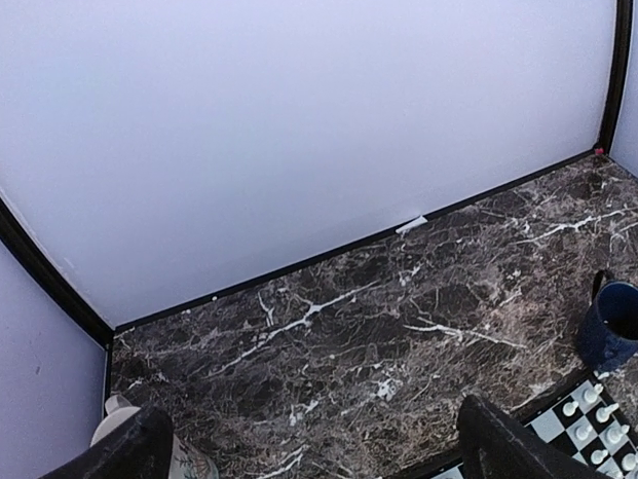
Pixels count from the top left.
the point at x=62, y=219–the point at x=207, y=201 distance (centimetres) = 22.9
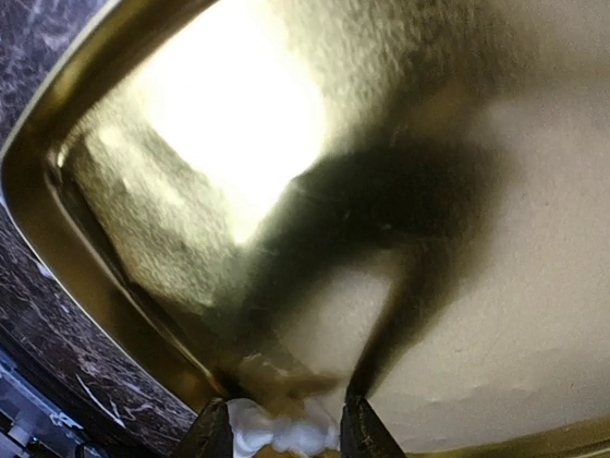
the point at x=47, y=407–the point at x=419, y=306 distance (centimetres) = 29.2
